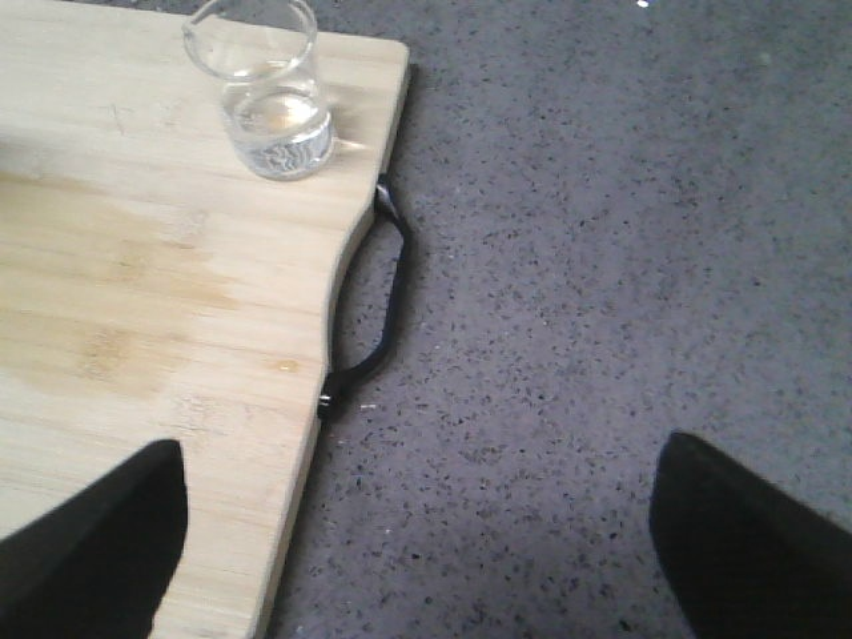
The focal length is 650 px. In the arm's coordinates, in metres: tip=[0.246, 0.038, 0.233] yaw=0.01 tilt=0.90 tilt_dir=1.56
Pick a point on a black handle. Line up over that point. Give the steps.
Black handle: pixel (344, 380)
Where the gripper would land: (431, 583)
Gap right in the image ≈ -0.030 m
Gap up in the image ≈ 0.069 m
Image right, in the arm's axes = (cos(yaw), sin(yaw)) = (cos(0.01), sin(0.01)) = (1.000, 0.010)
Image up, in the arm's axes = (-sin(yaw), cos(yaw)) = (-0.010, 1.000)
Move = gap right × image right + gap up × image up = -0.030 × (1.000, 0.010) + 0.069 × (-0.010, 1.000) = (-0.031, 0.069) m
Goal = tip + move = (0.246, 0.038) + (-0.031, 0.069) = (0.215, 0.107) m
Distance to move = √((-0.031)² + 0.069²) = 0.076 m
Already lined up (within 0.02 m)? 0.076 ≥ 0.02, so no
